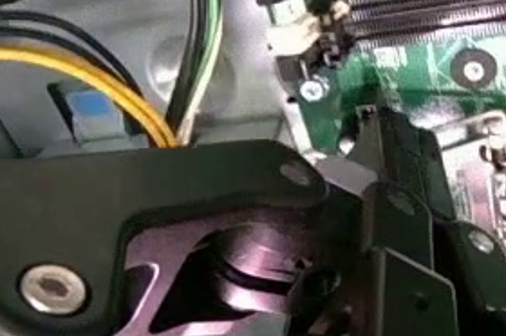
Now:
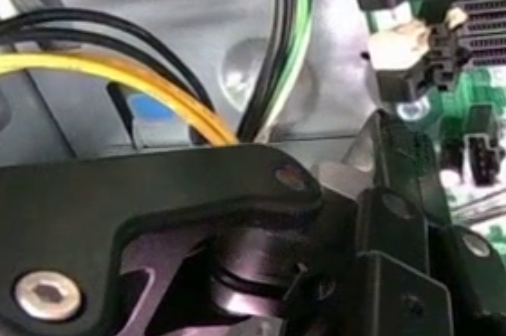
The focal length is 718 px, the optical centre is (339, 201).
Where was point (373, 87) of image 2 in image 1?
[277, 72]
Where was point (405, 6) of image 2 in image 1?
[298, 1]
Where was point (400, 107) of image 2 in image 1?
[302, 88]
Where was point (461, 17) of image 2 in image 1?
[345, 8]
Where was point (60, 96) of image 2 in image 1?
[2, 96]
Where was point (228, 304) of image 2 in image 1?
moved
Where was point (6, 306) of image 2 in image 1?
on the gripper
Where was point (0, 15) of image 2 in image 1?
out of view
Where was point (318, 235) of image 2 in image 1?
on the gripper
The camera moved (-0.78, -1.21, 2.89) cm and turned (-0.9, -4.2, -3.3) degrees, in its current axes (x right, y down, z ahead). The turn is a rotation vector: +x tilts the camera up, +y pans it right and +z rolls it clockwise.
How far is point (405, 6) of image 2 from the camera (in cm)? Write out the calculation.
Same point in image 1: (298, 1)
Lens distortion: small
Corrected for the turn = (298, 1) rotated by (0.9, 4.2, 3.3) degrees = (363, -12)
Disparity in x = 363 - 405 = -42 px
Pixels from centre = 363 - 339 = 24 px
Depth = (focal length · move right - pixels from centre · move ahead) / disparity = (718 · (-0.78) - 24 · 2.89) / (-42) = (-560.04 - 69.36) / (-42) = -629.4 / (-42) = 15.0 cm
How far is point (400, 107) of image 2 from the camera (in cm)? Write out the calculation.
Same point in image 1: (302, 88)
Lens distortion: small
Corrected for the turn = (302, 88) rotated by (0.9, 4.2, 3.3) degrees = (362, 76)
Disparity in x = 362 - 400 = -38 px
Pixels from centre = 362 - 339 = 23 px
Depth = (focal length · move right - pixels from centre · move ahead) / disparity = (718 · (-0.78) - 23 · 2.89) / (-38) = (-560.04 - 66.47) / (-38) = -626.51 / (-38) = 16.5 cm
